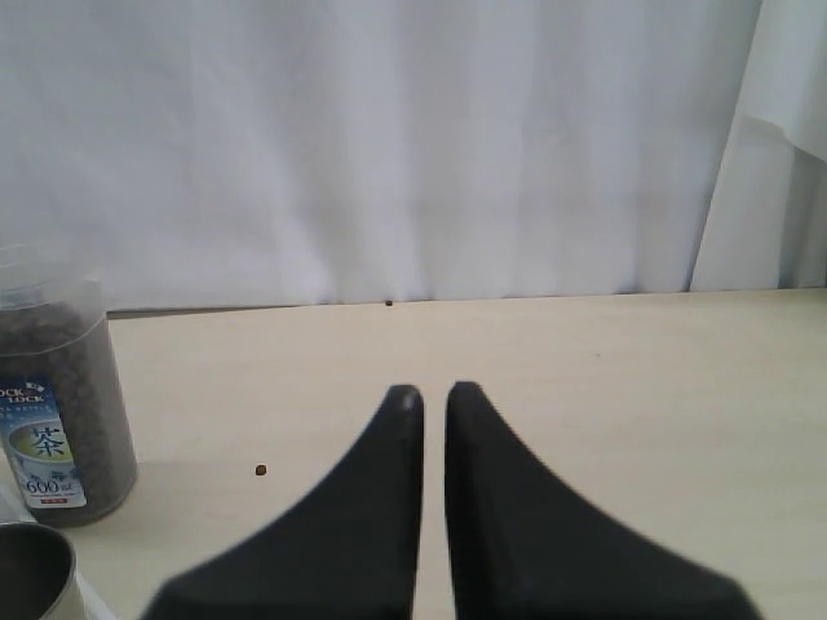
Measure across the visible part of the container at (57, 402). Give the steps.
True span ≈ 18.1 cm
Opposite edges: (26, 246), (83, 525)
Apparent span = √((83 - 26)² + (525 - 246)²) = 285 px
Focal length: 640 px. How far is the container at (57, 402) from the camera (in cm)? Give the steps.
Depth = focal length × true span / apparent span = 640 × 18.1 / 285 = 40.6 cm
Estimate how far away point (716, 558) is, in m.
0.38
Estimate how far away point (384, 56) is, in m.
0.60
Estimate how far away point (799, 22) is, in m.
0.59
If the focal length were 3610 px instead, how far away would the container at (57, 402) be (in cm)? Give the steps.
Depth = focal length × true span / apparent span = 3610 × 18.1 / 285 = 229.3 cm
